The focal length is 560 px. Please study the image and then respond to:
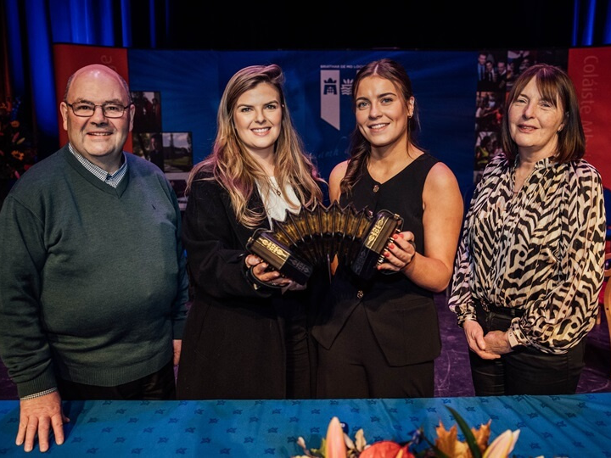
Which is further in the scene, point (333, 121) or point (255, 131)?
point (333, 121)

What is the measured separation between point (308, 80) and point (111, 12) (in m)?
3.32

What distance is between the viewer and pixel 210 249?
2.06 metres

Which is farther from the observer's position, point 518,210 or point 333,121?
point 333,121

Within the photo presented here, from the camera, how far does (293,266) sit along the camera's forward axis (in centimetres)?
179

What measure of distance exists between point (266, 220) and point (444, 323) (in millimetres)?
4007

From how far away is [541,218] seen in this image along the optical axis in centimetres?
207

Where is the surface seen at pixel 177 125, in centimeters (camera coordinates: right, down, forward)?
(-158, -128, 693)

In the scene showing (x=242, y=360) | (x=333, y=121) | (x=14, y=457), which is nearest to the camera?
(x=14, y=457)

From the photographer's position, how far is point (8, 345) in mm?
1820

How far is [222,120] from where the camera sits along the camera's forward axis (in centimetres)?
220

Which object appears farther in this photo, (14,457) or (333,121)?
(333,121)

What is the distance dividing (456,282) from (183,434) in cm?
132

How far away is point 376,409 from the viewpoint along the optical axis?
176 centimetres

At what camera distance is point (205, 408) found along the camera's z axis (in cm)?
178

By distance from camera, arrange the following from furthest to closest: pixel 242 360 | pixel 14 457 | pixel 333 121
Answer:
pixel 333 121 > pixel 242 360 > pixel 14 457

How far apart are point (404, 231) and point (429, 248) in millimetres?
116

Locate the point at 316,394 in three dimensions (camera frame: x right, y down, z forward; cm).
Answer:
(4, 65, 220)

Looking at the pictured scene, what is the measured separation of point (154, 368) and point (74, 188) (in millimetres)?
742

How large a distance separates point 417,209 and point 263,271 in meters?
0.66

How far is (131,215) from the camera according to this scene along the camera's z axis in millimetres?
2088

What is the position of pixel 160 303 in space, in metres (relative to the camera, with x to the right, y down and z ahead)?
(-0.55, 0.28, 2.12)

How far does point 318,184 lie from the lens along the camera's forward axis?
2425 millimetres
